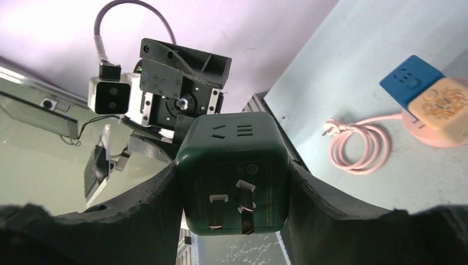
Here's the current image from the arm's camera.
Quick check: width of the dark green cube plug located at <233, 179>? Measure in cm.

Somewhere near 5.3 cm.

What is the direct line distance between the beige cube plug located at <437, 107> and the dark green cube plug located at <233, 179>? Measure in cm.

About 30.9 cm.

